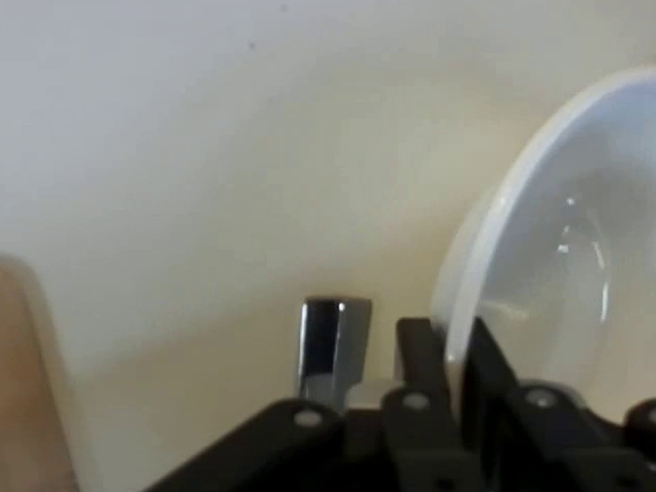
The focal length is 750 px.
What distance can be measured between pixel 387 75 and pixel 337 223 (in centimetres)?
3.7

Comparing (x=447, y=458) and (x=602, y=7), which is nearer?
(x=447, y=458)

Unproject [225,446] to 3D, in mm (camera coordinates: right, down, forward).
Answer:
(-16, 30, 112)

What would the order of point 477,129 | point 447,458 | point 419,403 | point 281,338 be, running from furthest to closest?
1. point 477,129
2. point 281,338
3. point 419,403
4. point 447,458

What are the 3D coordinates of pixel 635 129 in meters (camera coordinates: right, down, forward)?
(0.075, -0.028, 0.188)

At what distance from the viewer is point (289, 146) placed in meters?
0.169

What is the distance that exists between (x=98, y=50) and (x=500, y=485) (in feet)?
0.358

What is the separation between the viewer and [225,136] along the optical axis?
0.526 ft

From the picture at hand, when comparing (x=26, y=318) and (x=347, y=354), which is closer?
(x=26, y=318)

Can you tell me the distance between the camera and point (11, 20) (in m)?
0.135

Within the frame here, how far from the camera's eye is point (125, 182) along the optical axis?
0.495 ft

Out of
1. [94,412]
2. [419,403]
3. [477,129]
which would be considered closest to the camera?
[419,403]

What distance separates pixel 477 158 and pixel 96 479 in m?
0.122

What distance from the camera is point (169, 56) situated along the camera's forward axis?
15.1 centimetres

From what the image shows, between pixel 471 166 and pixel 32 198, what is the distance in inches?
4.33

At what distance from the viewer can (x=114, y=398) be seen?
0.158 meters

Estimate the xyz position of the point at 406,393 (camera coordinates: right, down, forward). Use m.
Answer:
(0.014, 0.025, 0.129)

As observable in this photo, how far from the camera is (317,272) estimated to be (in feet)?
0.588

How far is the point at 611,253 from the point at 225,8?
0.423 ft

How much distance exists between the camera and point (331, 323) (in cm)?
18.2

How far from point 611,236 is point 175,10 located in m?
0.135

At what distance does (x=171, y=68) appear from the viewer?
0.497 feet

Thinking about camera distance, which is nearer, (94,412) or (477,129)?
(94,412)
